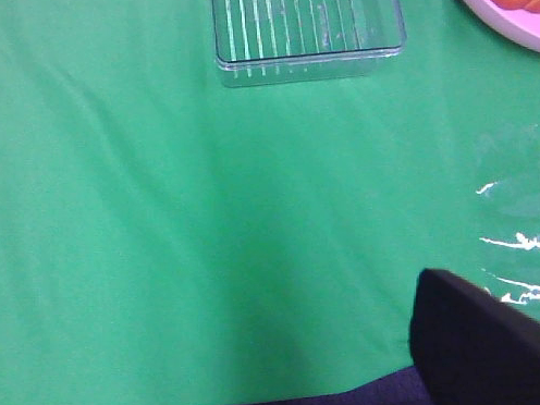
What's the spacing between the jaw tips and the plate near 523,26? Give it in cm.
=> about 38.9 cm
